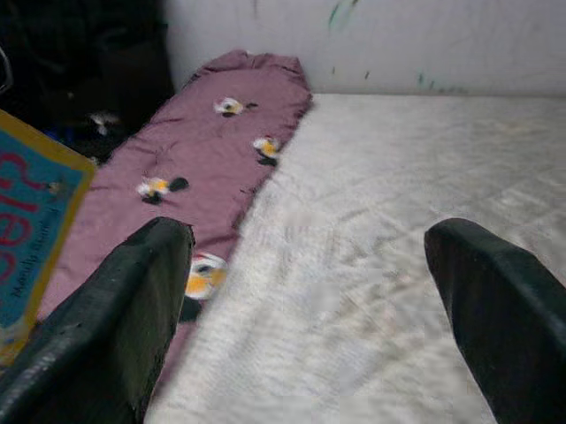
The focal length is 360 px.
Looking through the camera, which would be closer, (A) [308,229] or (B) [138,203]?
(A) [308,229]

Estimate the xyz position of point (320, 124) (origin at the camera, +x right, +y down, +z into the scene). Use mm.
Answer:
(110, -260, 1102)

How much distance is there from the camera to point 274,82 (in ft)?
3.971

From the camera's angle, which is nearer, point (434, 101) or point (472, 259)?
point (472, 259)

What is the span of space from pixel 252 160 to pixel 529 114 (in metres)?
0.830

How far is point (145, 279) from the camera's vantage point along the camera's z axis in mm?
69

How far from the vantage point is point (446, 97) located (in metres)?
1.212

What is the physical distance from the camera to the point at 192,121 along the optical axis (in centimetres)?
110.1

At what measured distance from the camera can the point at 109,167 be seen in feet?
3.077

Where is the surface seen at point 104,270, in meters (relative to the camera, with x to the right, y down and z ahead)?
(-0.034, 0.012, 0.068)

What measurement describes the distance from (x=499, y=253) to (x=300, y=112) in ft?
3.635

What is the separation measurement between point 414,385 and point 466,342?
41.7cm

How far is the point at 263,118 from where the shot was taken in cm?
107.7

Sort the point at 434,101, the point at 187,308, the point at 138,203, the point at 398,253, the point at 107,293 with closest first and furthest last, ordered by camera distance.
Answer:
the point at 107,293 → the point at 187,308 → the point at 398,253 → the point at 138,203 → the point at 434,101

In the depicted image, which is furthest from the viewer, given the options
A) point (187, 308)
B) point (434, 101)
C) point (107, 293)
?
point (434, 101)

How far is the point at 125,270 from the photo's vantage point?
67 mm

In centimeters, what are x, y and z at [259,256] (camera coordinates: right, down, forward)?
(-4.5, 8.6, 64.8)

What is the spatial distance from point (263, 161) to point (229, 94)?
0.419 meters

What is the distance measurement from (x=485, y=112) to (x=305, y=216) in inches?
28.93

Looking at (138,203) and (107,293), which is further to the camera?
(138,203)

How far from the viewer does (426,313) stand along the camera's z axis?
523 millimetres

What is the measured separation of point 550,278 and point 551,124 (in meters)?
1.172

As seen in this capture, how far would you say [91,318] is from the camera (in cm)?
5.7
